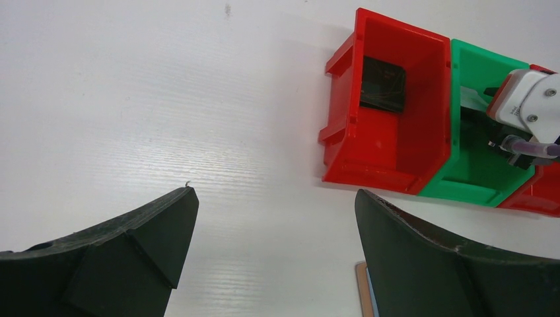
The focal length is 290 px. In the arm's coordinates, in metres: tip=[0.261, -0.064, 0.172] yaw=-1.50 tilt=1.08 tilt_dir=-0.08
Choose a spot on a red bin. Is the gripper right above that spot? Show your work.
Red bin: pixel (395, 151)
Going straight down, the gripper lands at: (239, 202)
Offset right in the picture ≈ 0.198 m
Offset up in the picture ≈ 0.068 m
Picture right, in the arm's axes = (cos(yaw), sin(yaw)) = (cos(-1.50), sin(-1.50)) = (0.071, -0.997)
Picture up, in the arm's axes = (-sin(yaw), cos(yaw)) = (0.997, 0.071)
Move = offset right × picture right + offset up × picture up = 0.198 × (0.071, -0.997) + 0.068 × (0.997, 0.071) = (0.082, -0.193) m
Target = tip + move = (0.261, -0.064) + (0.082, -0.193) = (0.343, -0.257) m
Length of the move = √(0.082² + (-0.193)²) = 0.210 m
Lined up (within 0.02 m)? 0.210 ≥ 0.02, so no
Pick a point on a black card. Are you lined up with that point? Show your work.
Black card: pixel (383, 84)
Going straight down, the gripper lands at: (239, 202)
Offset right in the picture ≈ 0.173 m
Offset up in the picture ≈ 0.150 m
Picture right, in the arm's axes = (cos(yaw), sin(yaw)) = (cos(-1.50), sin(-1.50)) = (0.071, -0.997)
Picture up, in the arm's axes = (-sin(yaw), cos(yaw)) = (0.997, 0.071)
Move = offset right × picture right + offset up × picture up = 0.173 × (0.071, -0.997) + 0.150 × (0.997, 0.071) = (0.162, -0.162) m
Target = tip + move = (0.261, -0.064) + (0.162, -0.162) = (0.423, -0.226) m
Length of the move = √(0.162² + (-0.162)²) = 0.229 m
Lined up (within 0.02 m)? 0.229 ≥ 0.02, so no
